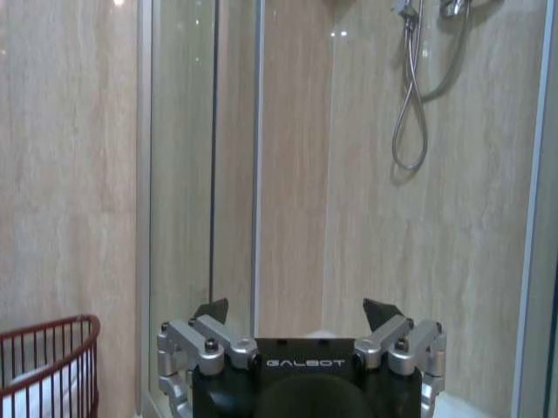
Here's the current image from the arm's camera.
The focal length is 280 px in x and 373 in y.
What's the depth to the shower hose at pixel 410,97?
Approximately 41.8 in.
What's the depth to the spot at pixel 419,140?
Approximately 40.8 in.
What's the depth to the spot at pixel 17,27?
Approximately 24.7 in.
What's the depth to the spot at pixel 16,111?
Approximately 24.8 in.
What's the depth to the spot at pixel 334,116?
Approximately 51.1 in.
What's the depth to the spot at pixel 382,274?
Approximately 44.5 in.
